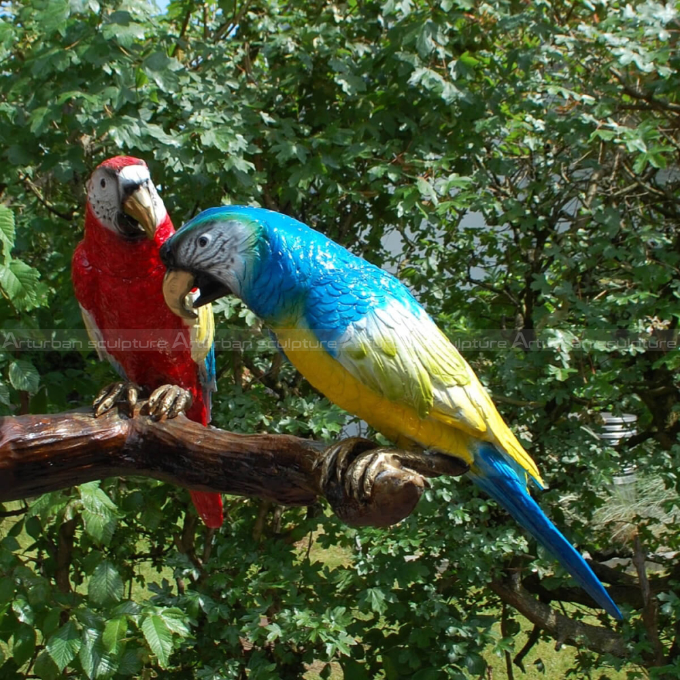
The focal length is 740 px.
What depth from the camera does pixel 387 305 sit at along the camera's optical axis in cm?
131

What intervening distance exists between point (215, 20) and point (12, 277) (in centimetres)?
139

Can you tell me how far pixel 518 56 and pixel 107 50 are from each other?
4.06 ft

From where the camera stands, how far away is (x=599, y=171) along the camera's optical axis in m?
2.53

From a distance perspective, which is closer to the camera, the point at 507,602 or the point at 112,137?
the point at 112,137

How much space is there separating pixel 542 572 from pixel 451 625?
381 mm

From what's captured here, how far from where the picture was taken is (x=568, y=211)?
2.85 m

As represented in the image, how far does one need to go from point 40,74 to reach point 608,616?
2.59m

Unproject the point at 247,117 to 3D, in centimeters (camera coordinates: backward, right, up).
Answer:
(-232, -29, 70)

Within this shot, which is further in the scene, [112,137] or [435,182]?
[435,182]

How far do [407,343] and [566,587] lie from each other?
1.76m

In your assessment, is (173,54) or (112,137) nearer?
(112,137)

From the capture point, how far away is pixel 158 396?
160 cm

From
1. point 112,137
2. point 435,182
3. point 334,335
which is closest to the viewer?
point 334,335

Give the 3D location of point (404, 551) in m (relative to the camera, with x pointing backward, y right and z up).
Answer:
(-2.32, 0.20, -0.66)

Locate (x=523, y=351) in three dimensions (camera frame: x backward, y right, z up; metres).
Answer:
(-2.52, 0.63, -0.04)

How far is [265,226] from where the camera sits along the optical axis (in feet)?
4.32

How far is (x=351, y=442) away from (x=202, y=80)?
141cm

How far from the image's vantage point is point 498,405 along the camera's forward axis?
2.53m

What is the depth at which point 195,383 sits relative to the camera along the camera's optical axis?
1.90 metres

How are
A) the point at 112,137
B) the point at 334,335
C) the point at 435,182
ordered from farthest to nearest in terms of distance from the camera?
the point at 435,182, the point at 112,137, the point at 334,335

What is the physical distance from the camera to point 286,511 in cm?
265

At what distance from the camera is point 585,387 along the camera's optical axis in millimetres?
2326
